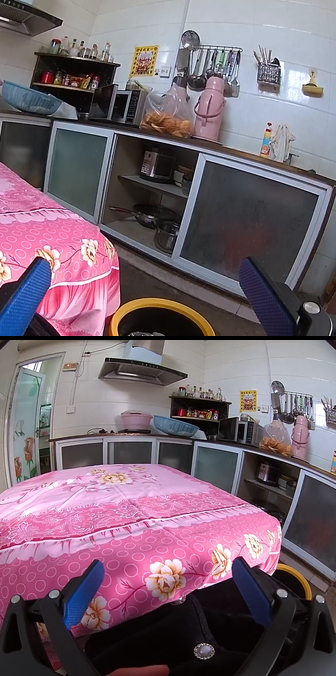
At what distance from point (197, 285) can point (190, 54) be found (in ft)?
5.282

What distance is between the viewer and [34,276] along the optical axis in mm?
79

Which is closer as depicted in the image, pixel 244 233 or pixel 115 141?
pixel 244 233

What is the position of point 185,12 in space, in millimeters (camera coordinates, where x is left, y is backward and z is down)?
(-187, -1714, -1378)

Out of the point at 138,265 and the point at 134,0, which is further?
the point at 134,0

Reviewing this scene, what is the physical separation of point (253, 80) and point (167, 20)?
0.967 meters

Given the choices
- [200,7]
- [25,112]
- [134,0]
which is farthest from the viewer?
[134,0]

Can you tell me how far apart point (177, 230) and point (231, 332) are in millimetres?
646

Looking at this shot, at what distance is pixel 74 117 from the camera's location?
2.038 m

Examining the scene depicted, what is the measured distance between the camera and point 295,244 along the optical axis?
2.793ft

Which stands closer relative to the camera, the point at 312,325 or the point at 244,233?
the point at 312,325

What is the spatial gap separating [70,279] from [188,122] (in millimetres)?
1060

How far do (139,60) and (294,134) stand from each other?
140.1 cm

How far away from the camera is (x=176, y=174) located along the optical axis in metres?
1.495

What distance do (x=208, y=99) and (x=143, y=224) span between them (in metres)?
0.903

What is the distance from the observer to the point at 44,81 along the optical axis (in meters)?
1.871

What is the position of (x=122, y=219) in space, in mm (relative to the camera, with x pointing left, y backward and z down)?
(303, -1528, 347)

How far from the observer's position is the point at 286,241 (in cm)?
87.1

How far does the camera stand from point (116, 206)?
144.6 centimetres

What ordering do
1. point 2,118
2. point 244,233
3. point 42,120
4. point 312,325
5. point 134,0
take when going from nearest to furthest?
point 312,325 < point 244,233 < point 2,118 < point 42,120 < point 134,0

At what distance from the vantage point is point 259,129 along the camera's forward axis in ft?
4.796

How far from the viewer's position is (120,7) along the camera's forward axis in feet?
6.737

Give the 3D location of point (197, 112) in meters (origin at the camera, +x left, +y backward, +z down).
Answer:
(-0.177, -1.353, -0.331)
